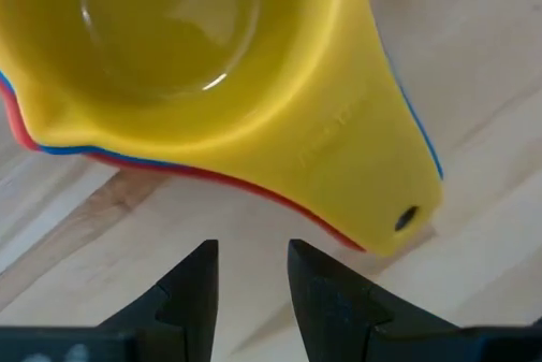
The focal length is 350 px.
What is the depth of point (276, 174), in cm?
7.7
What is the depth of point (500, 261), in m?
0.188
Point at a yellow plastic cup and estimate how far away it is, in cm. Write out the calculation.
Pixel: (267, 128)
Edge pixels: (26, 127), (420, 127)
Span in the image = 420 − 26 = 394 px
Real span ≈ 8.7 cm
Depth = focal length × real span / span in the image = 350 × 8.7 / 394 = 7.7 cm
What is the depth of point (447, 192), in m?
0.167
